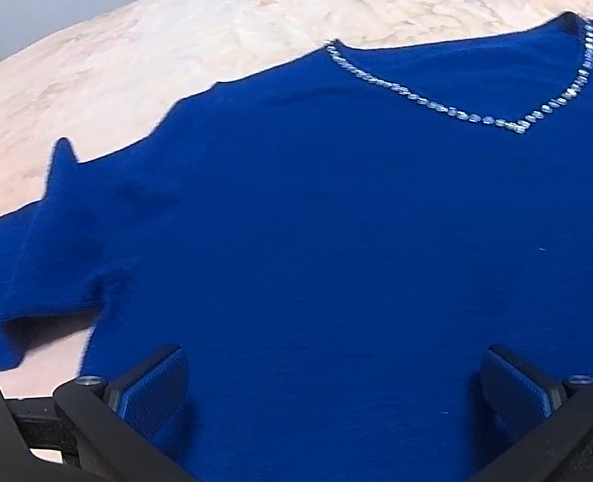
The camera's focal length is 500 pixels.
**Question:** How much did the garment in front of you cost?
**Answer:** Can't tell from the photo.

**Question:** How far would I have to move to get from the spot at pixel x=436, y=327 to the point at x=341, y=241 in a straight line (cm)? Leave out the unit.
**Answer:** 5.3

**Question:** Based on this photo, what's the distance between the pink bedspread at x=275, y=8 and the spot at pixel x=426, y=353 (cm)? Leave out the unit.
**Answer:** 35.6

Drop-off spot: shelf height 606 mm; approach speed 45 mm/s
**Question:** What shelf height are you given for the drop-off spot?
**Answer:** 606 mm

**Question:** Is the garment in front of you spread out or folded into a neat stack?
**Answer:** Spread out.

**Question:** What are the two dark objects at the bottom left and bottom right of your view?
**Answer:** Your gripper's fingers.

**Question:** How much extra distance from the camera does the spot at pixel x=215, y=269 have compared with the spot at pixel x=275, y=443 (cm)? Leave out the unit.
**Answer:** 5.6

